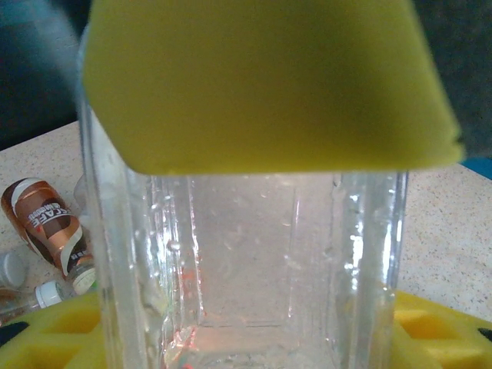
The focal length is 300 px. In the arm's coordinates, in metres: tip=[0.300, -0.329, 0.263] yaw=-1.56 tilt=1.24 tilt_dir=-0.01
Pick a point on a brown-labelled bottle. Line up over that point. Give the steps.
Brown-labelled bottle: pixel (46, 223)
Where the gripper would land: below the image
Error right in the image ≈ -0.215 m
Error up in the image ≈ 0.152 m
Image right, in the arm's axes = (cos(yaw), sin(yaw)) = (cos(-1.56), sin(-1.56)) = (0.011, -1.000)
Image up, in the arm's axes = (-sin(yaw), cos(yaw)) = (1.000, 0.011)
Move = error right × image right + error up × image up = -0.215 × (0.011, -1.000) + 0.152 × (1.000, 0.011) = (0.150, 0.217) m
Goal = tip + move = (0.300, -0.329) + (0.150, 0.217) = (0.450, -0.112) m
Length of the move = √(0.150² + 0.217²) = 0.264 m
Lined up to begin with (within 0.02 m)? 0.264 ≥ 0.02, so no
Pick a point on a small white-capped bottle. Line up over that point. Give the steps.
Small white-capped bottle: pixel (46, 294)
Where the gripper would land: below the image
Error right in the image ≈ -0.185 m
Error up in the image ≈ 0.078 m
Image right, in the arm's axes = (cos(yaw), sin(yaw)) = (cos(-1.56), sin(-1.56)) = (0.011, -1.000)
Image up, in the arm's axes = (-sin(yaw), cos(yaw)) = (1.000, 0.011)
Move = error right × image right + error up × image up = -0.185 × (0.011, -1.000) + 0.078 × (1.000, 0.011) = (0.076, 0.186) m
Goal = tip + move = (0.300, -0.329) + (0.076, 0.186) = (0.376, -0.143) m
Length of the move = √(0.076² + 0.186²) = 0.201 m
Lined up to begin with (within 0.02 m)? 0.201 ≥ 0.02, so no
